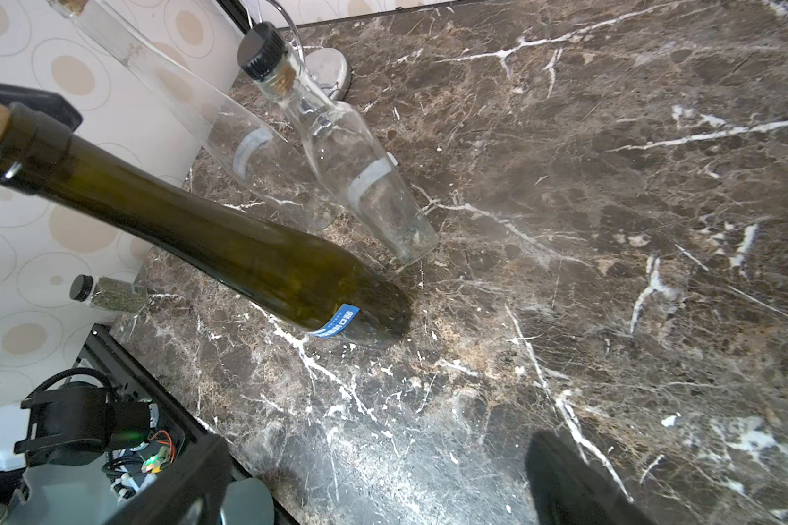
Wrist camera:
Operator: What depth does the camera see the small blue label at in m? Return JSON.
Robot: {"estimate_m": 0.253}
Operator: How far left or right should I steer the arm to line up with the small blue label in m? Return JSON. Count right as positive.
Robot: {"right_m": -0.035}
